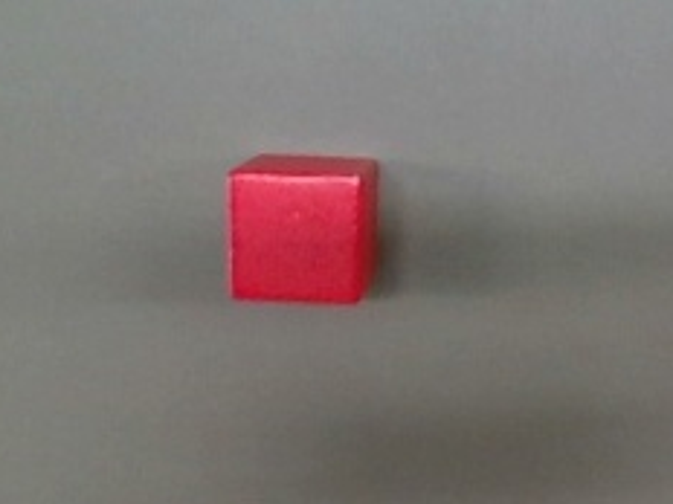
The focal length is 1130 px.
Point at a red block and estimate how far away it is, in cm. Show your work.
Position in the image: (306, 210)
Edges: (230, 228), (375, 228)
Span in pixels = 375 - 230 = 145 px
Physical span ≈ 5.2 cm
Distance = focal length * physical span / span in pixels = 1130 * 5.2 / 145 = 40.5 cm
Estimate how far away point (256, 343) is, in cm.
46.8
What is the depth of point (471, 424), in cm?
47.7
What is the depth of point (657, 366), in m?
0.471
